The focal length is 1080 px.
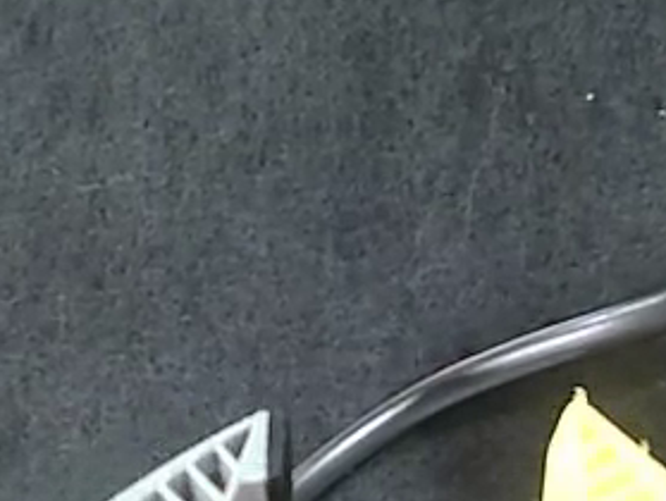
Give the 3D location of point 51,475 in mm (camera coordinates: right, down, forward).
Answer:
(-33, 27, 127)

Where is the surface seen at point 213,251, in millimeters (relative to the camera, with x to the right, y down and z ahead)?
(-14, 0, 124)

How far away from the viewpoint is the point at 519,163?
113 millimetres

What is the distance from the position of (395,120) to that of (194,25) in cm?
2.8

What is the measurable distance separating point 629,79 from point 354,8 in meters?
0.03

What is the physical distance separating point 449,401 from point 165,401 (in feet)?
0.11

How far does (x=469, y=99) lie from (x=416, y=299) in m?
0.02

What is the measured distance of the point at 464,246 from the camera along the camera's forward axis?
0.11m

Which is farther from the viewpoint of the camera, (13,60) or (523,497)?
(13,60)

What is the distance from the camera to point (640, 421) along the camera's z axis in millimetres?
105

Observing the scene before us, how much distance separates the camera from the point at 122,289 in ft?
0.42

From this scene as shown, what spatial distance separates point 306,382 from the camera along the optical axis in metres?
0.12

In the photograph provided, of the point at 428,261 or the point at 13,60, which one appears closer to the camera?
the point at 428,261

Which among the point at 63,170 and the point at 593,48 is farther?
the point at 63,170

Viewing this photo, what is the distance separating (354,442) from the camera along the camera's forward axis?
0.11m

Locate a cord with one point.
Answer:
[545, 349]

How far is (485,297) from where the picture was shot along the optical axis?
11.2 cm

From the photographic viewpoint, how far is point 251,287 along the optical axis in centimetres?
12.1
